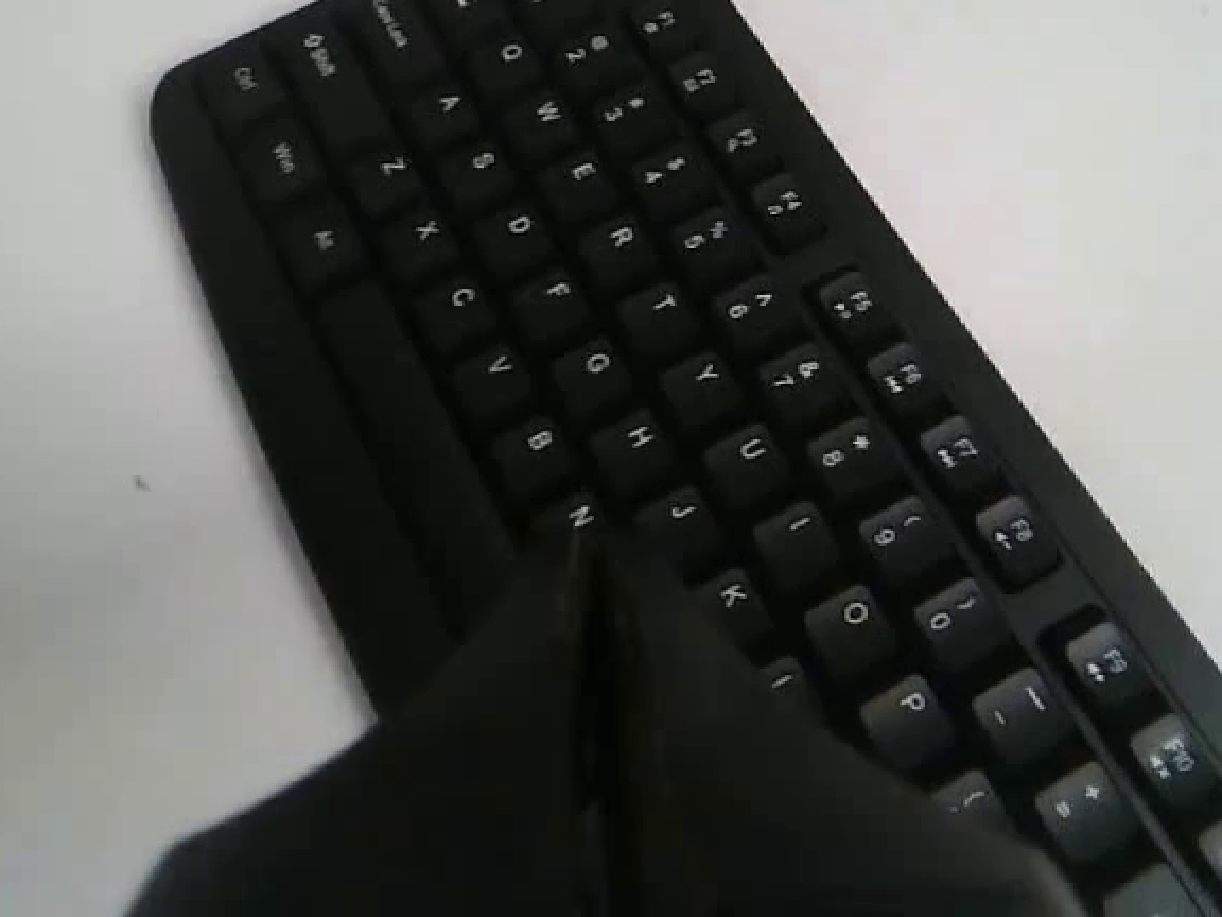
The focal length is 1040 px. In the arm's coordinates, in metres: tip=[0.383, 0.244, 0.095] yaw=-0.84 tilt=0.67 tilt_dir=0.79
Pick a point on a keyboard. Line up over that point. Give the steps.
Keyboard: pixel (546, 270)
Where the gripper would land: (600, 678)
Error right in the image ≈ -0.013 m
Error up in the image ≈ 0.087 m
Image right, in the arm's axes = (cos(yaw), sin(yaw)) = (cos(-0.84), sin(-0.84)) = (0.667, -0.745)
Image up, in the arm's axes = (-sin(yaw), cos(yaw)) = (0.745, 0.667)
Move = error right · image right + error up · image up = -0.013 · (0.667, -0.745) + 0.087 · (0.745, 0.667) = (0.056, 0.068) m
Target = tip + move = (0.383, 0.244) + (0.056, 0.068) = (0.439, 0.312) m
Length of the move = √(0.056² + 0.068²) = 0.088 m
Lined up before moving (within 0.02 m)? 0.088 ≥ 0.02, so no
